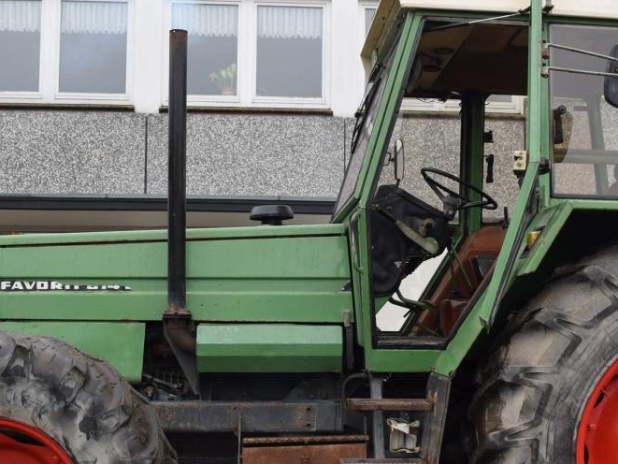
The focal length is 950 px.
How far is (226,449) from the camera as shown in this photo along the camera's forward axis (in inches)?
168

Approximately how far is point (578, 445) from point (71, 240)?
2.38 meters

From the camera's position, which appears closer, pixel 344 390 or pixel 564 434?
pixel 564 434

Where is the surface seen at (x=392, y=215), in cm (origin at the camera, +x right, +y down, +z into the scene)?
(38, -7, 428)

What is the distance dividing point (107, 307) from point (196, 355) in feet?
1.56

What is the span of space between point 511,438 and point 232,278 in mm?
1451

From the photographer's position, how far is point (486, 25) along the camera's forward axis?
420cm

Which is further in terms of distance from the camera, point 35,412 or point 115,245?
point 115,245

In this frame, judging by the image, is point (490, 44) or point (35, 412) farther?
point (490, 44)

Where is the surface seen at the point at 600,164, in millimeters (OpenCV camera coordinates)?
(1232, -288, 3965)

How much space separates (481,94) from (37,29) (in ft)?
22.7

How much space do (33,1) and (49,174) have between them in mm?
1885

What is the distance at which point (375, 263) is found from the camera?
4.25 metres

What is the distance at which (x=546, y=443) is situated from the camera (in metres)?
3.46

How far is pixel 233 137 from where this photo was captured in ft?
33.7

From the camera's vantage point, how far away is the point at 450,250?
462 cm

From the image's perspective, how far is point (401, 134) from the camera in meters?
4.39

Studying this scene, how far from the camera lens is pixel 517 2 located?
4.02 meters

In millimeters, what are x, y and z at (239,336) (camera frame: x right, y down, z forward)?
(-297, 451, 4115)

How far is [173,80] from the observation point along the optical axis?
401 centimetres

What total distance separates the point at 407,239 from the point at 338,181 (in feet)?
20.4
